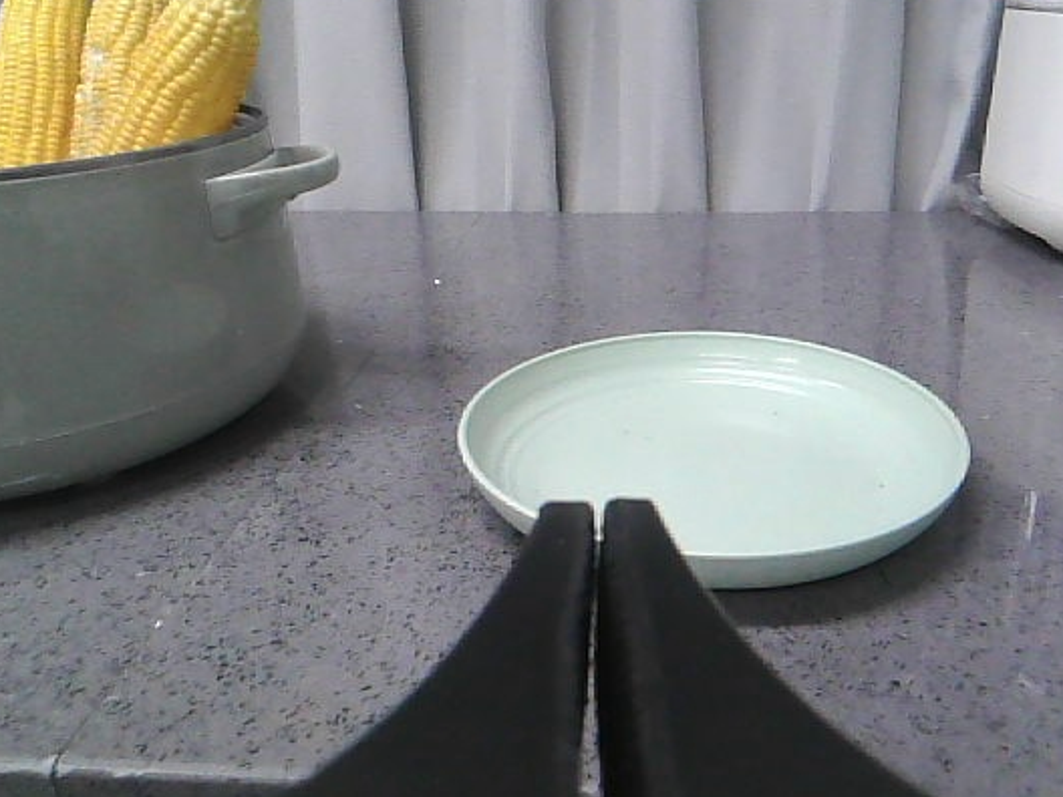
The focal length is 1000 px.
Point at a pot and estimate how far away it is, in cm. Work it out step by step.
Pixel: (131, 304)
Opposite edges: (108, 158), (172, 447)
Apparent size = √((172 - 108)² + (447 - 158)²) = 296 px
True size ≈ 11.8 cm
Distance = focal length · true size / apparent size = 1000 · 11.8 / 296 = 39.9 cm
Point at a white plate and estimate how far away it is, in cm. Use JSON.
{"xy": [790, 457], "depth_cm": 41.1}
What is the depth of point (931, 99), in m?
0.814
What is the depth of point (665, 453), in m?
0.416
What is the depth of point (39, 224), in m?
0.354
